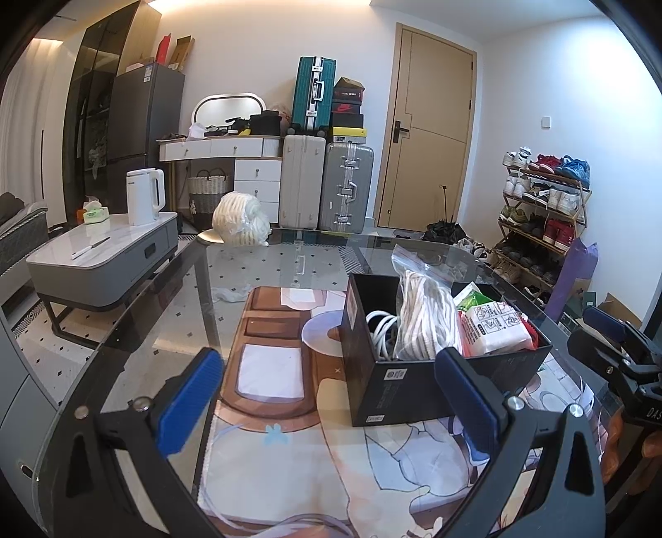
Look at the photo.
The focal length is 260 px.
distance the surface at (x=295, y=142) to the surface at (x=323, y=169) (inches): 11.1
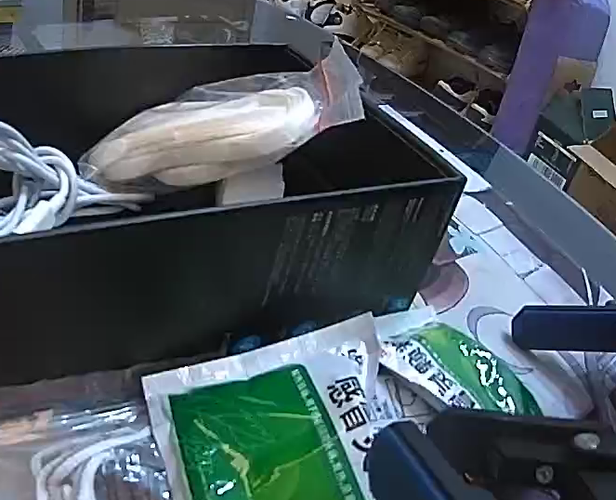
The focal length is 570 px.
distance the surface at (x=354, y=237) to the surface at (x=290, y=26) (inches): 18.4
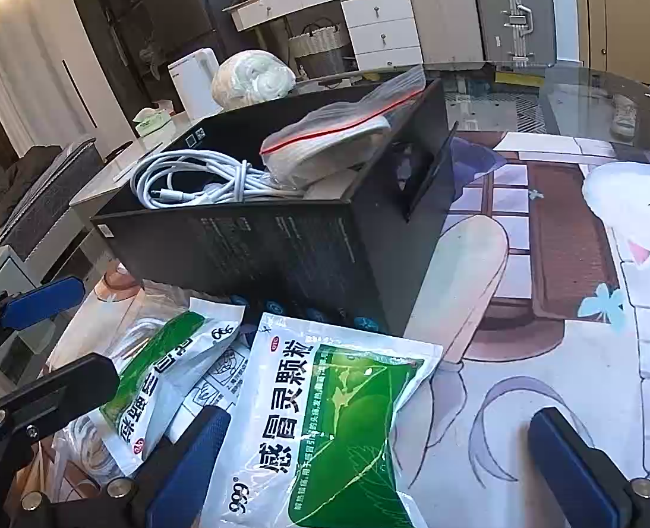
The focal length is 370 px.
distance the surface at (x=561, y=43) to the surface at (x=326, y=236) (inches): 91.8
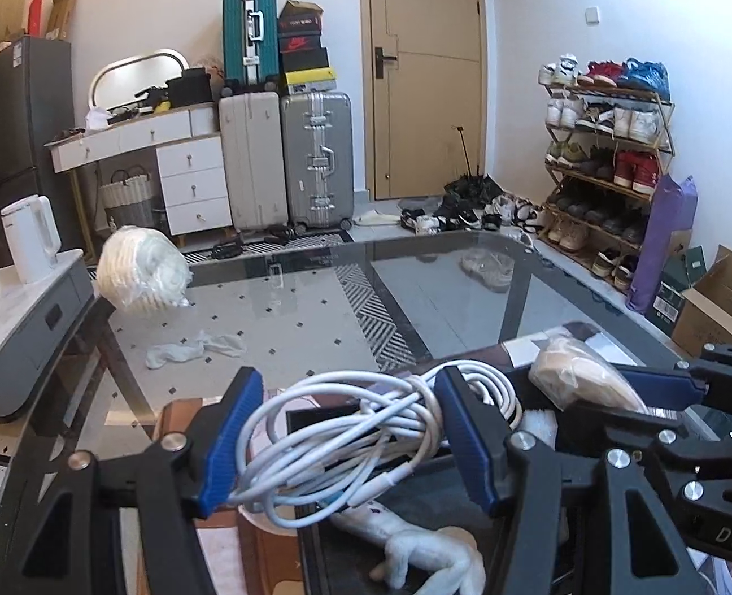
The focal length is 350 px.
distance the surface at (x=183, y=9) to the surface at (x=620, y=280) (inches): 109.4
